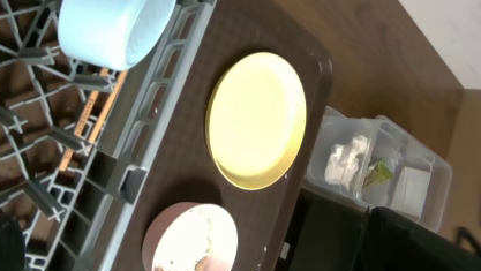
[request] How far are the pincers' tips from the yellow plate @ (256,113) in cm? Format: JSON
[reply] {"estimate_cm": 43}
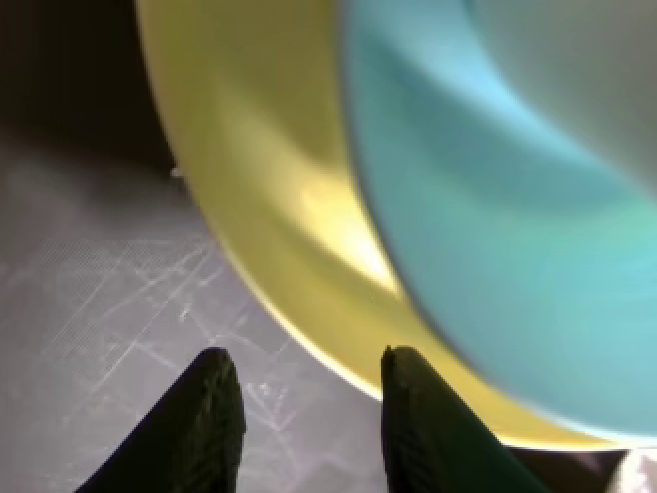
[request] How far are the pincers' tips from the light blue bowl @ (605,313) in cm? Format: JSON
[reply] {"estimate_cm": 5}
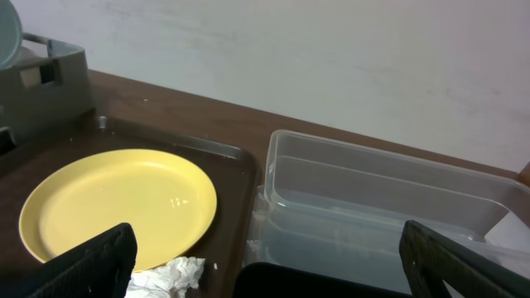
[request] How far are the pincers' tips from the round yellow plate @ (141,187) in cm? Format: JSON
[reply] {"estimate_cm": 27}
